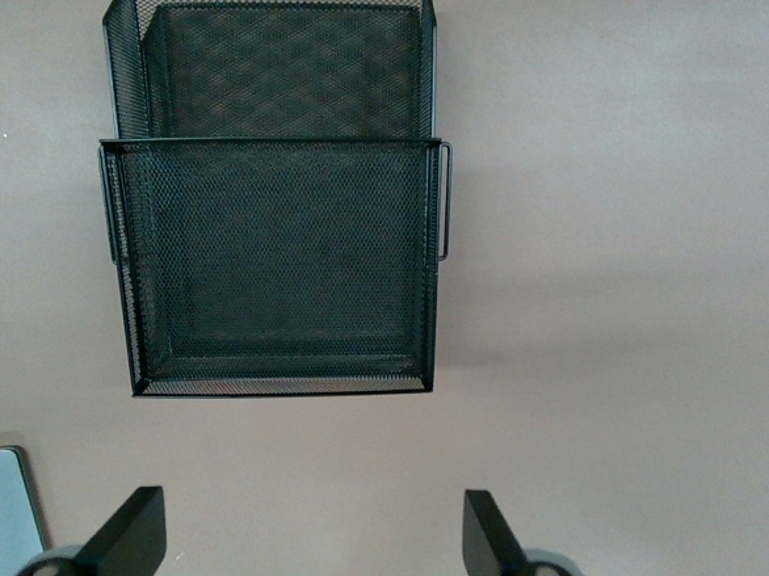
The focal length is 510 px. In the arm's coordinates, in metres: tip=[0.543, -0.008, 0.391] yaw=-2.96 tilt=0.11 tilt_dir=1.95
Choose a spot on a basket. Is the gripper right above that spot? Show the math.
Basket: pixel (277, 259)
Spot straight below the gripper: (330, 295)
Gap right in the image ~ -0.054 m
Gap up in the image ~ 0.039 m
Image right, in the arm's axes = (cos(yaw), sin(yaw)) = (cos(-2.96), sin(-2.96)) = (-0.984, -0.181)
Image up, in the arm's axes = (-sin(yaw), cos(yaw)) = (0.181, -0.984)
Move = gap right * image right + gap up * image up = -0.054 * (-0.984, -0.181) + 0.039 * (0.181, -0.984) = (0.060, -0.029) m
Goal = tip + move = (0.543, -0.008) + (0.060, -0.029) = (0.603, -0.037) m
Length of the move = sqrt(0.060**2 + (-0.029)**2) = 0.067 m
Lined up (within 0.02 m)? 0.067 >= 0.02, so no
